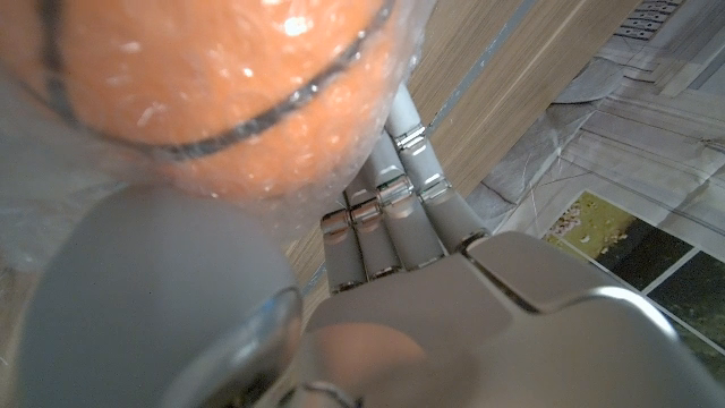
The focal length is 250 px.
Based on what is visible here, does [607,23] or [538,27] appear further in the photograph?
[607,23]

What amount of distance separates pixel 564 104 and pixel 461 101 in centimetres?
28.2

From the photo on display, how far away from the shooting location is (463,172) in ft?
1.362

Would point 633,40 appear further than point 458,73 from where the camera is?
Yes

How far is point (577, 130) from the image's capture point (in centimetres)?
40.9

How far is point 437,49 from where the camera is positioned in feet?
0.718

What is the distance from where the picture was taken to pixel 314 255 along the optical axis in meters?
0.313

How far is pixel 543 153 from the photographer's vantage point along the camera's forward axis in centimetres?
43.3

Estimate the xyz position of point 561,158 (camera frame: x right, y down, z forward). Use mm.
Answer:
(334, -79, 413)

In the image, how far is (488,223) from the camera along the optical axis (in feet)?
1.532

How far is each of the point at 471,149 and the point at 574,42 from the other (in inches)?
7.53

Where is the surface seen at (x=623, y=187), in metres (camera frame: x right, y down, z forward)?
(0.370, -0.030, 0.350)

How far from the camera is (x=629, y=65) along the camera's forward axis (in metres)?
0.391

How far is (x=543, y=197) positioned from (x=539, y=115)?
5.67 inches

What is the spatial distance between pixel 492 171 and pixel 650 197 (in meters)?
0.205

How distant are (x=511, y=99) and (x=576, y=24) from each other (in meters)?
0.107

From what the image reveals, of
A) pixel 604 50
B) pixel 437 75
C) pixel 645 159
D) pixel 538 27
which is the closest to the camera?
pixel 437 75

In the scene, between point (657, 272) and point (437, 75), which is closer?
point (437, 75)

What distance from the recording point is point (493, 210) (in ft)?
1.530

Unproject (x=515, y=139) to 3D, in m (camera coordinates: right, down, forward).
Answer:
(0.285, -0.117, 0.453)

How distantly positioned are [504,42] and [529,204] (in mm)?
263

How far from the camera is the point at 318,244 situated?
302mm

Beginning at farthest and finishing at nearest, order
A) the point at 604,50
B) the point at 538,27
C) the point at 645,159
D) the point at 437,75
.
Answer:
the point at 604,50, the point at 645,159, the point at 538,27, the point at 437,75
